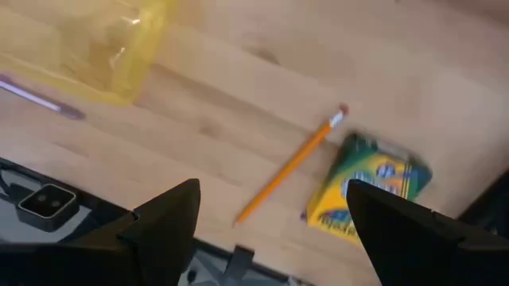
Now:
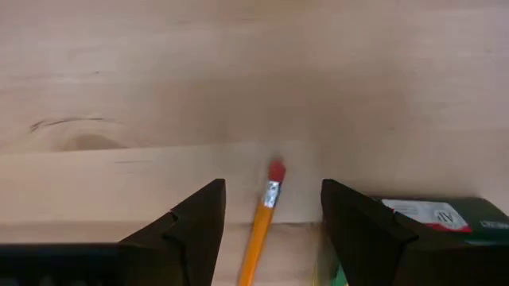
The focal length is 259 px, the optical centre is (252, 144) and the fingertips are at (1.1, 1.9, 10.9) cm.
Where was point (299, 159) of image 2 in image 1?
[355, 109]
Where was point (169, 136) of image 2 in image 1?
[300, 67]
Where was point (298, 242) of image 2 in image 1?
[326, 154]
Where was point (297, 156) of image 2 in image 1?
[354, 106]
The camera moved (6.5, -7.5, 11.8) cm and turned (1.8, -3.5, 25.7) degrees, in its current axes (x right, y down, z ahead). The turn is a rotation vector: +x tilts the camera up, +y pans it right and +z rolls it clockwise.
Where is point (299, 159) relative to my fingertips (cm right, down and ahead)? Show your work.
Match in image 1: (355, 109)
Lens distortion: small
With the camera's turn undone = (355, 109) rotated by (-1.8, 3.5, -25.7) degrees = (348, 71)
Shift in y = 71 - 159 = -88 px
Pixels from centre = 71 - 144 = -73 px
Depth = (focal length × move down - pixels from centre × move ahead) / shift = (259 × (-7.5) - (-73) × 11.8) / (-88) = (-1942.5 - (-861.4)) / (-88) = -1081.1 / (-88) = 12.3 cm
Right of the camera = (x - centre x) × depth / focal length = (299 - 252) × 12.3 / 259 = 2.2 cm
Down from the camera = (y - centre y) × depth / focal length = (159 - 144) × 12.3 / 259 = 0.7 cm
Offset = (right, down, depth) - fingertips = (2.2, 0.7, 12.3) - (1.1, 1.9, 10.9) = (1.1, -1.2, 1.4) cm
Between the fingers? no
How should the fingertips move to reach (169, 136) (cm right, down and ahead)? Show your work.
Match in image 1: (300, 67)
Lens distortion: small
With the camera's turn undone = (300, 67) rotated by (-1.8, 3.5, -25.7) degrees = (279, 58)
Shift in x = 279 - 169 = 110 px
Pixels from centre = 279 - 252 = 27 px
Depth = (focal length × move right - pixels from centre × move ahead) / shift = (259 × 6.5 - 27 × 11.8) / 110 = (1683.5 - 318.6) / 110 = 1364.9 / 110 = 12.4 cm
Right of the camera = (x - centre x) × depth / focal length = (169 - 252) × 12.4 / 259 = -4.0 cm
Down from the camera = (y - centre y) × depth / focal length = (136 - 144) × 12.4 / 259 = -0.4 cm
Offset = (right, down, depth) - fingertips = (-4.0, -0.4, 12.4) - (1.1, 1.9, 10.9) = (-5.1, -2.3, 1.5) cm
Between the fingers? no
